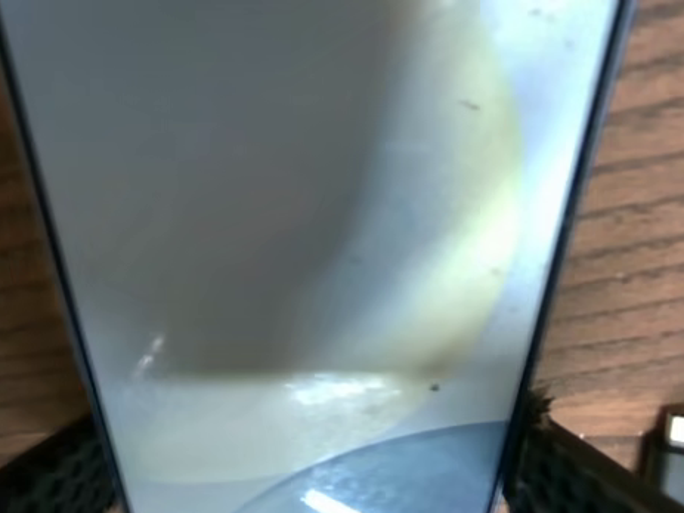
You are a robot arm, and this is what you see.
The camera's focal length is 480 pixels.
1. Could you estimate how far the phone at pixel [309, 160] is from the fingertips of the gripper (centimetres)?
5.6
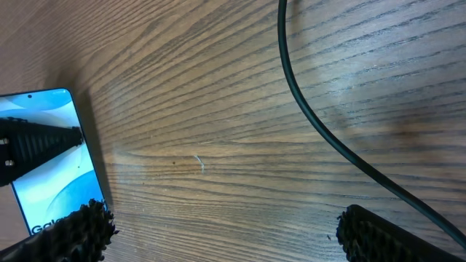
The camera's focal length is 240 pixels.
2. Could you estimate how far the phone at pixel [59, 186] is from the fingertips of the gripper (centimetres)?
24.7
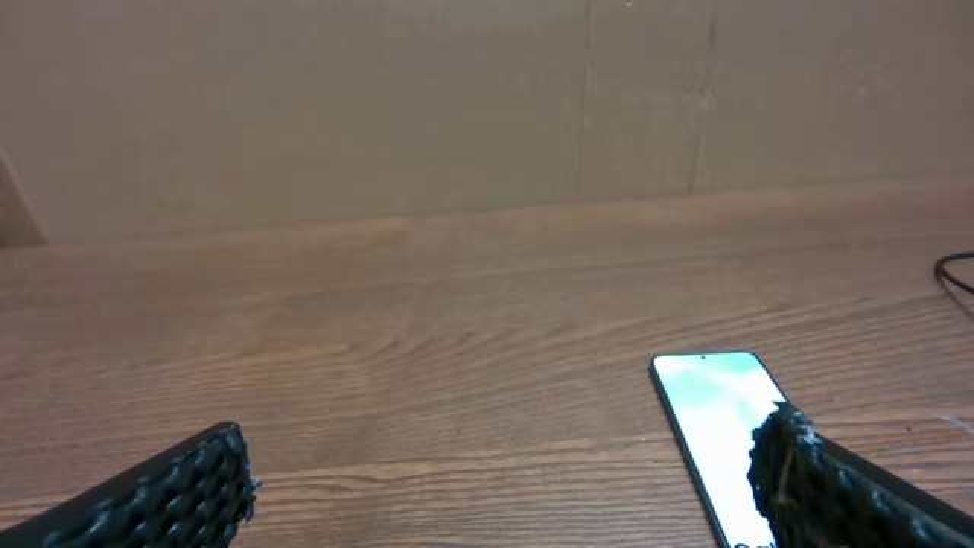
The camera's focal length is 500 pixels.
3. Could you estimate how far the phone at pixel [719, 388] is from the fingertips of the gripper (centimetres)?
27.6
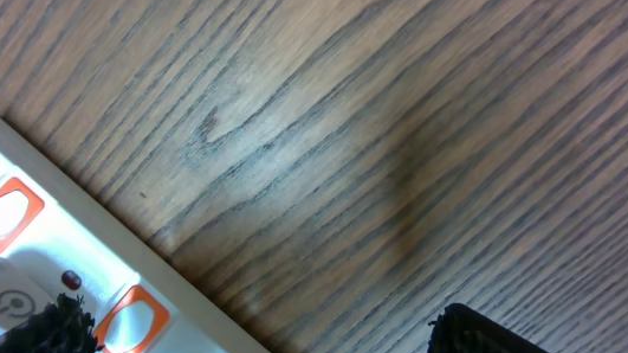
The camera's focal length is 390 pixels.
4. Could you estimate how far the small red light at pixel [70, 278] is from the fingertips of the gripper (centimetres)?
6.6
